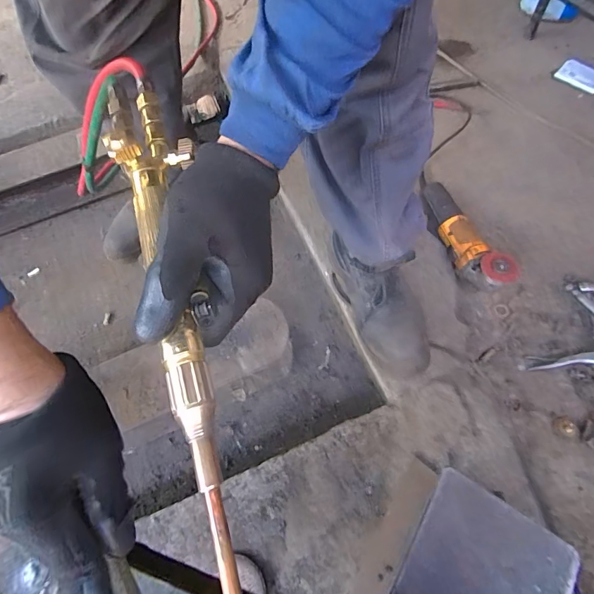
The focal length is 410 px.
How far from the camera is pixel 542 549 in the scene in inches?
15.37

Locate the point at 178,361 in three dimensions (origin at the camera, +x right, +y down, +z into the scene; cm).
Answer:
(-7.0, 3.7, 24.4)

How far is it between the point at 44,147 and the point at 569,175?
1237 mm

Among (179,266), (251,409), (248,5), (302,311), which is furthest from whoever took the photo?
(248,5)

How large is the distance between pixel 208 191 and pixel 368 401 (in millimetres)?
650

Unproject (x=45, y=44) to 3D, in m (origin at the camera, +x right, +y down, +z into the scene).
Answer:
(-0.355, -0.355, 0.527)

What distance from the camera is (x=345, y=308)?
777mm

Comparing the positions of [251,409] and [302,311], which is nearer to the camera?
[251,409]

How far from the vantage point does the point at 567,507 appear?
632 mm

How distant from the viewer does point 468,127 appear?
92.7 cm

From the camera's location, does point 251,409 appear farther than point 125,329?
No

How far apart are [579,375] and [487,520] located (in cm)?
43.9

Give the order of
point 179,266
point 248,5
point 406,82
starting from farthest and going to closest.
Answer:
point 248,5
point 406,82
point 179,266

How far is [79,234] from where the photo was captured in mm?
1007

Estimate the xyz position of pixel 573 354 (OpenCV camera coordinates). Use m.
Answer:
(0.473, 0.093, 0.722)

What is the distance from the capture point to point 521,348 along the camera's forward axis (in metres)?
0.732

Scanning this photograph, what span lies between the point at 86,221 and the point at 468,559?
1.034m

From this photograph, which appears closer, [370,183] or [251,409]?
[370,183]

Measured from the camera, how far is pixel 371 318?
2.236 feet

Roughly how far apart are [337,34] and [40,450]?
1.086ft

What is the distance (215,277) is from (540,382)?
664 mm

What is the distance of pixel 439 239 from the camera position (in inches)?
32.13

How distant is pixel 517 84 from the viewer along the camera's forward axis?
103.4 cm
